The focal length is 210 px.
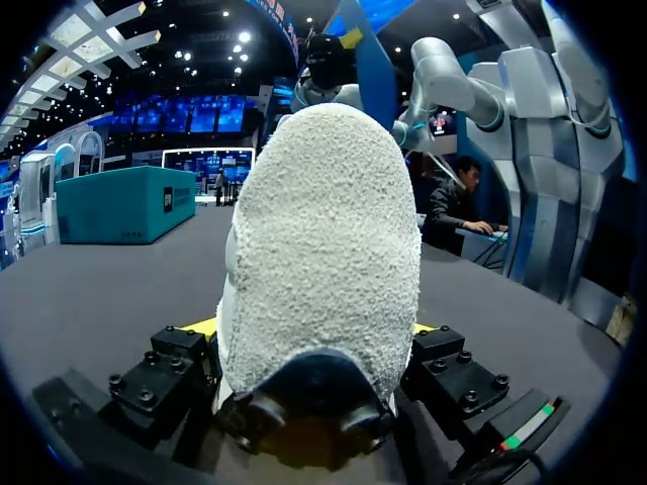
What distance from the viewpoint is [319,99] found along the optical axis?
416 mm

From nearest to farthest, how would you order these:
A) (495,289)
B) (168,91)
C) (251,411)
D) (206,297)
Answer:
(251,411), (206,297), (495,289), (168,91)

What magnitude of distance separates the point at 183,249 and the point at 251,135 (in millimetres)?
5835

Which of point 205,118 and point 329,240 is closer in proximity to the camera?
point 329,240

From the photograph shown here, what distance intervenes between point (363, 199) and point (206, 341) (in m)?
0.080

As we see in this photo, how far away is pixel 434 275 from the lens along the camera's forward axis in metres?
0.282

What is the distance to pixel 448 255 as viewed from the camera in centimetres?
39.8

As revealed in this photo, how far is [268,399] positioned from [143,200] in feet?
1.266

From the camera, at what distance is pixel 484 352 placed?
0.116 metres

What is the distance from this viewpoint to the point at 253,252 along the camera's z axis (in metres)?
0.056

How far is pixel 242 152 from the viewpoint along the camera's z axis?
5.097 meters

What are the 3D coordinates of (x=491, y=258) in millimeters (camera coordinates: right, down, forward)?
(905, 83, 830)

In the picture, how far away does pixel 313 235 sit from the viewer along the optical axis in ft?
0.185

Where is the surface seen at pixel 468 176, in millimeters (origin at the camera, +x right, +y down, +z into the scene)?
(1069, -463, 1177)

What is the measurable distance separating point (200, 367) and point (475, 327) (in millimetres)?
217

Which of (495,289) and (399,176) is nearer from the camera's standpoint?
(399,176)

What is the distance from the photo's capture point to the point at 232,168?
16.743ft

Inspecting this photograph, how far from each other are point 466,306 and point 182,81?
6812 mm

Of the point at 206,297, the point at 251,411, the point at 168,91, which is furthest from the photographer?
the point at 168,91

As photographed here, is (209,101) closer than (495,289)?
No

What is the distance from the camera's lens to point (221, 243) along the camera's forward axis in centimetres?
35.7

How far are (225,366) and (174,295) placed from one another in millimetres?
163

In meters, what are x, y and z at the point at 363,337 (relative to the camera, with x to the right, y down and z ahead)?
(0.013, 0.026, 0.053)
